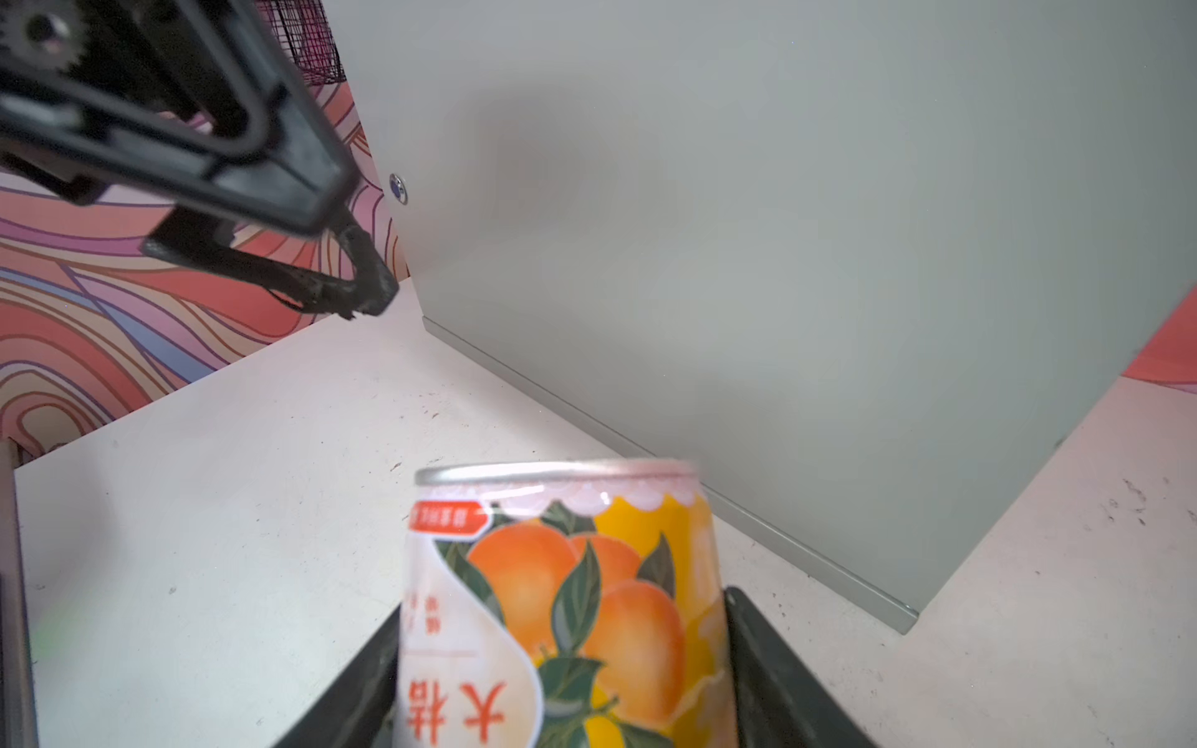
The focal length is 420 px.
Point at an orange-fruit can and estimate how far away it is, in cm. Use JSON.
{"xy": [570, 582], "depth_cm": 6.4}
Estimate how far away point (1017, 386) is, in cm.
15.5
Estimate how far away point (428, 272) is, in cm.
46.9
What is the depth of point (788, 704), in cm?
6.3
